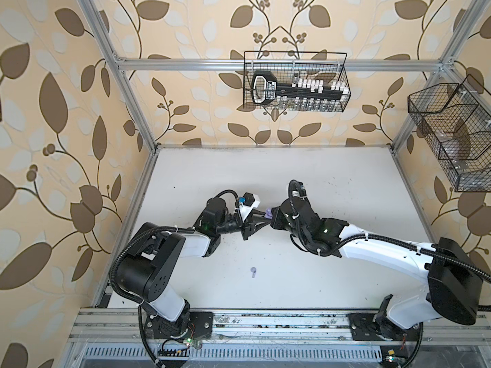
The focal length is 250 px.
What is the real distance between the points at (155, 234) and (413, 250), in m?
0.507
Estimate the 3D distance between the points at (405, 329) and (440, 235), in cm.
50.9
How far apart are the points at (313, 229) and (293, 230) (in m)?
0.047
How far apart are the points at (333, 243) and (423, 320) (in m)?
0.257
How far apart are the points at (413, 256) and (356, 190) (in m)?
0.614
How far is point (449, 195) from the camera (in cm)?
92.7
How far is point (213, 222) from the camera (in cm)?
71.6
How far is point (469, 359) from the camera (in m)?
0.703
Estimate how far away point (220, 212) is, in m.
0.724
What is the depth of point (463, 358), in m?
0.703
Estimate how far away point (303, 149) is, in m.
1.218
